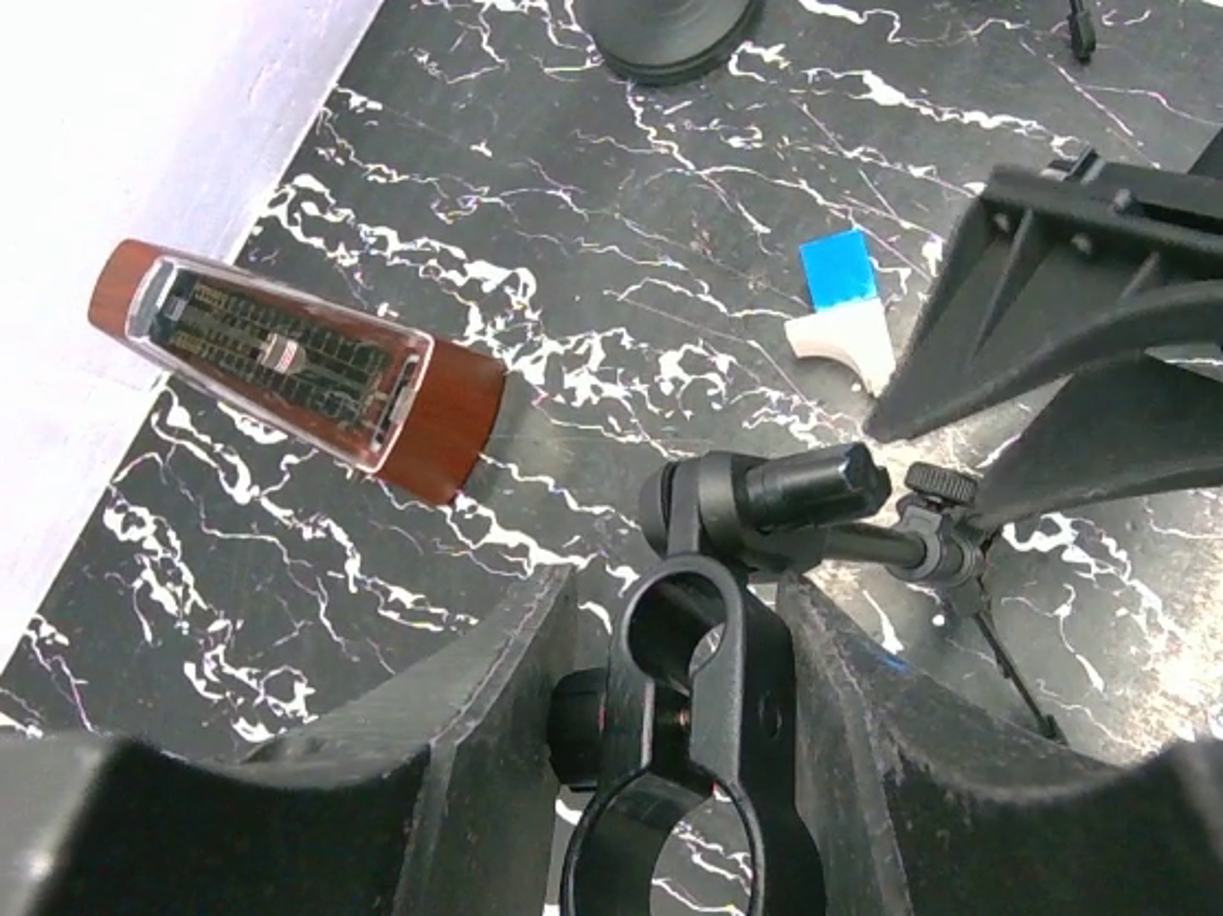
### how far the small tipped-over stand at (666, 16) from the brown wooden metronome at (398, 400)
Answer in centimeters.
27.3 centimeters

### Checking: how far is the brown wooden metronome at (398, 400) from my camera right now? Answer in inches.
17.6 inches

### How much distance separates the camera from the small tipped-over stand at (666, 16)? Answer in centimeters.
49.9 centimeters

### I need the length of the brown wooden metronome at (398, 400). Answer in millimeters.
206 millimeters

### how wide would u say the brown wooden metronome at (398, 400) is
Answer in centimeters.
6.2 centimeters

